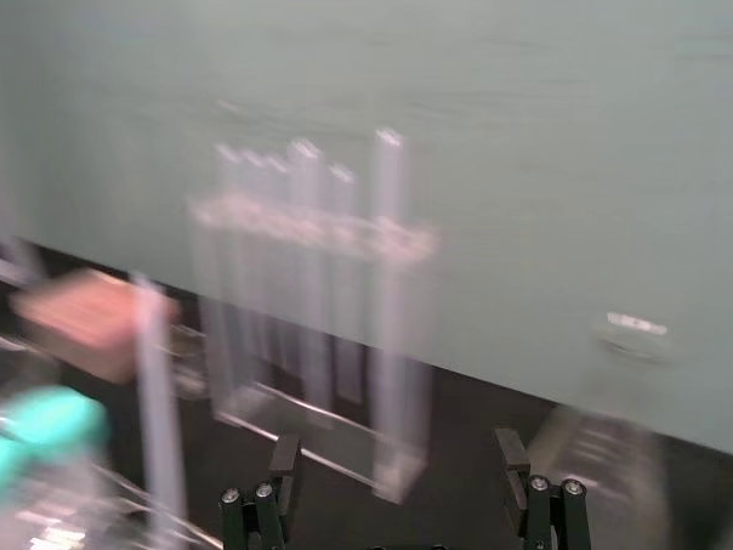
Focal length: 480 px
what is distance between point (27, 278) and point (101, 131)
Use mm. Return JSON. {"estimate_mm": 494}
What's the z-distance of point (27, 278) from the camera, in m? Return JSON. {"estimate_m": 0.615}
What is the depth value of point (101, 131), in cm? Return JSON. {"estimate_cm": 99.0}
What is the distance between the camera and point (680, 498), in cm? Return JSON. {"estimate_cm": 33.1}
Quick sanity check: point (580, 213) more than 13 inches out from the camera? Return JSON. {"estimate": true}
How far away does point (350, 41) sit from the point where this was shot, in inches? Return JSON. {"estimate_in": 26.1}
